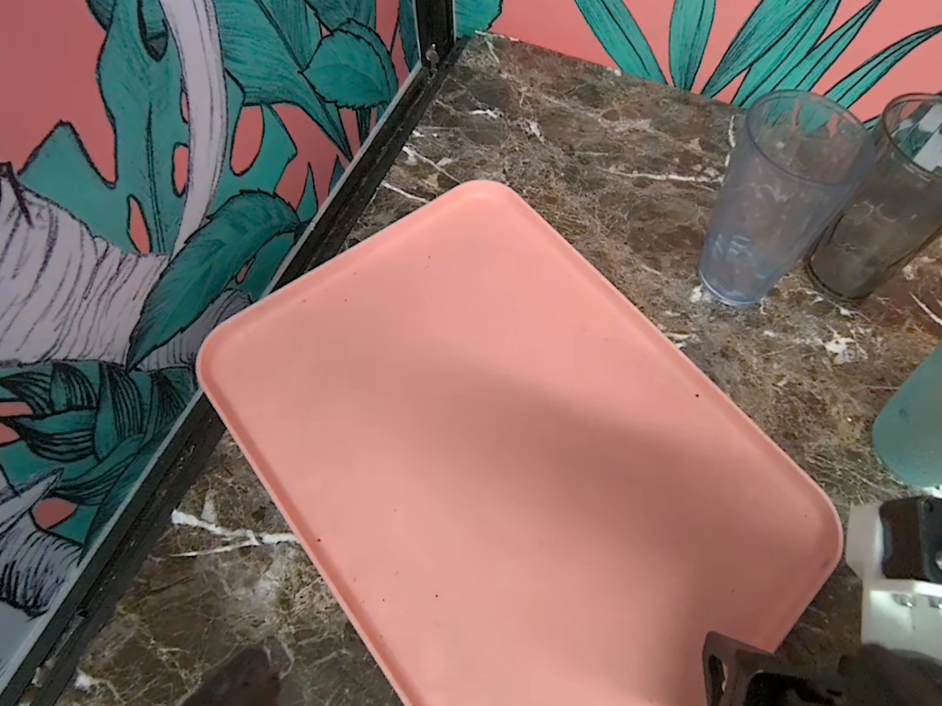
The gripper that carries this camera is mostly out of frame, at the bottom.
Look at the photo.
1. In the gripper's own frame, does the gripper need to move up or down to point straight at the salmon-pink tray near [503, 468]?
down
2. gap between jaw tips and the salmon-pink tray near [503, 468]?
about 303 millimeters
